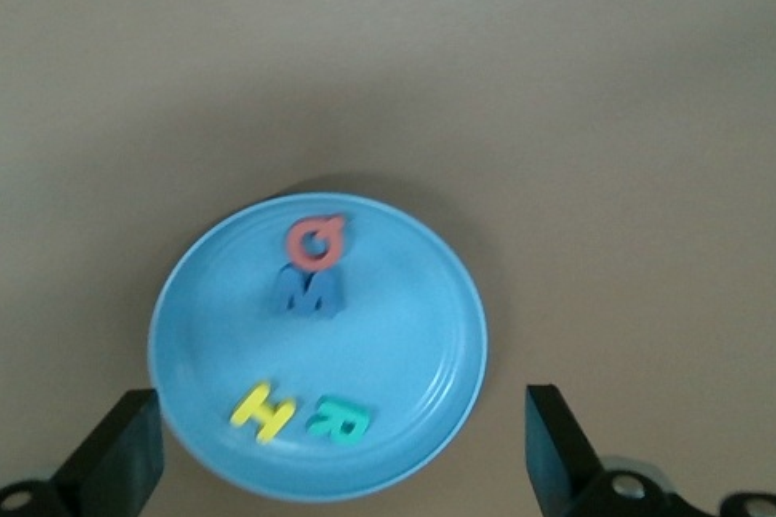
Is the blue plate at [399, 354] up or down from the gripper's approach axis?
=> down
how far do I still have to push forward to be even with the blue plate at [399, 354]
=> 21.8 cm
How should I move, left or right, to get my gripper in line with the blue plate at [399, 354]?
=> right
